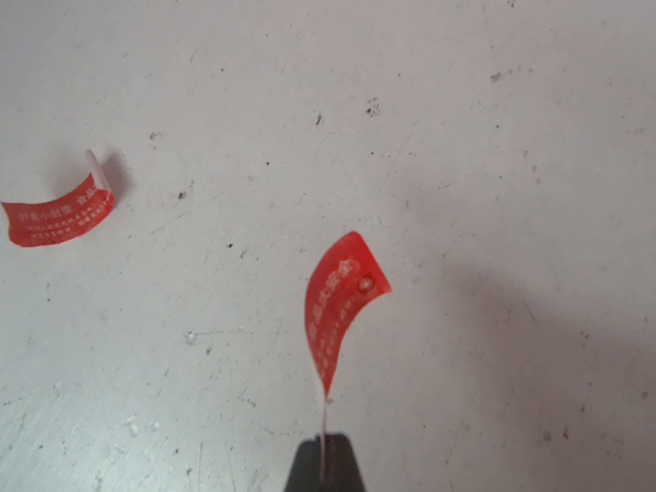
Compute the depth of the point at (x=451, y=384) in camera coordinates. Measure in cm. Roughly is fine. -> approximately 17cm
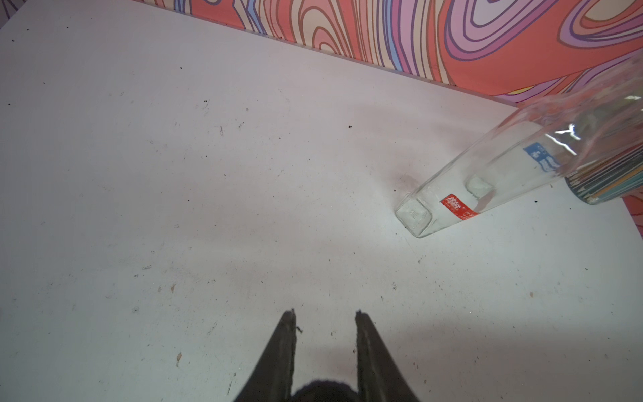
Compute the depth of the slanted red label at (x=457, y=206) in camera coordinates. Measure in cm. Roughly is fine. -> approximately 24cm
